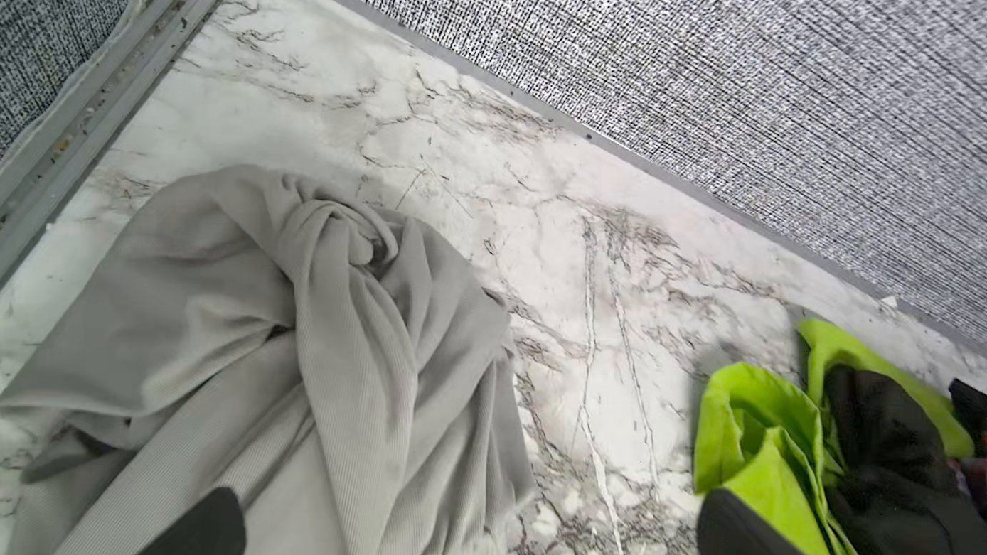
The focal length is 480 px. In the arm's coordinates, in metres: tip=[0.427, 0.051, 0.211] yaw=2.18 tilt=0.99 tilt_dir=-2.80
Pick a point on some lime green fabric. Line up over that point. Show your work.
Lime green fabric: at (751, 466)
Going straight down, the gripper lands at: (357, 508)
Offset right in the image ≈ 0.282 m
Offset up in the image ≈ 0.020 m
Image right, in the arm's axes = (cos(yaw), sin(yaw)) = (cos(2.18), sin(2.18)) = (-0.572, 0.820)
Image up, in the arm's axes = (-sin(yaw), cos(yaw)) = (-0.820, -0.572)
Move = offset right * image right + offset up * image up = 0.282 * (-0.572, 0.820) + 0.020 * (-0.820, -0.572) = (-0.178, 0.220) m
Goal = tip + move = (0.427, 0.051) + (-0.178, 0.220) = (0.249, 0.271) m
Length of the move = sqrt((-0.178)^2 + 0.220^2) = 0.283 m
Already lined up (within 0.02 m)? 0.283 >= 0.02, so no
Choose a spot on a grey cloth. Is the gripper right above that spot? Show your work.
Grey cloth: at (276, 350)
Going straight down, the gripper lands at: (357, 508)
Offset right in the image ≈ -0.038 m
Offset up in the image ≈ 0.059 m
Image right, in the arm's axes = (cos(yaw), sin(yaw)) = (cos(2.18), sin(2.18)) = (-0.572, 0.820)
Image up, in the arm's axes = (-sin(yaw), cos(yaw)) = (-0.820, -0.572)
Move = offset right * image right + offset up * image up = -0.038 * (-0.572, 0.820) + 0.059 * (-0.820, -0.572) = (-0.027, -0.065) m
Goal = tip + move = (0.427, 0.051) + (-0.027, -0.065) = (0.400, -0.014) m
Length of the move = sqrt((-0.027)^2 + (-0.065)^2) = 0.070 m
Lined up (within 0.02 m)? 0.070 >= 0.02, so no
